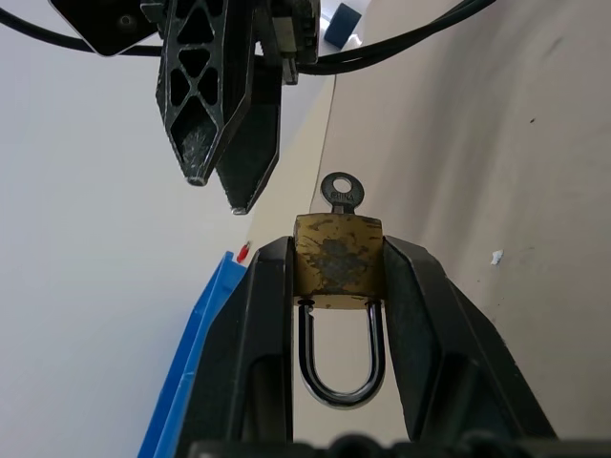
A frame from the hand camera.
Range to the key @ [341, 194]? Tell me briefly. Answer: The key @ [341, 194] is at a depth of 10.8 cm.
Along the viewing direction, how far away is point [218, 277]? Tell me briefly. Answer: Point [218, 277] lies at roughly 50.0 cm from the camera.
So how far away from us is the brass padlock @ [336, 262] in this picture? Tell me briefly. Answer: From where the picture was taken, the brass padlock @ [336, 262] is about 8.9 cm away.
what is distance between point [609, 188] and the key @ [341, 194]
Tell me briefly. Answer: The vector from point [609, 188] to the key @ [341, 194] has a length of 7.9 cm.
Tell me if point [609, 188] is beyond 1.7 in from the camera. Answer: yep
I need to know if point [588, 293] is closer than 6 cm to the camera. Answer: nope
